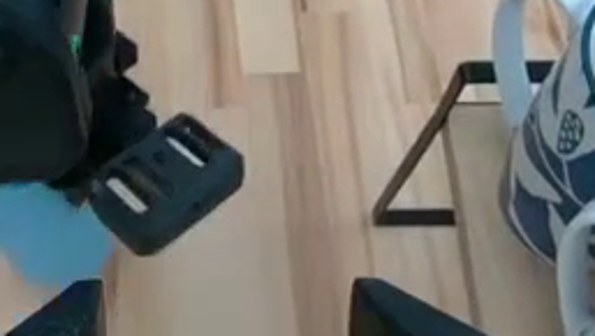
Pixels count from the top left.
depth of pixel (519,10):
0.303 metres.
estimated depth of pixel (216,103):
0.526 metres.
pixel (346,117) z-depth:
0.532 metres.
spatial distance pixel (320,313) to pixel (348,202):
0.078 metres.
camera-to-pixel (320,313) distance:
0.469 metres.
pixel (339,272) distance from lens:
0.482 metres.
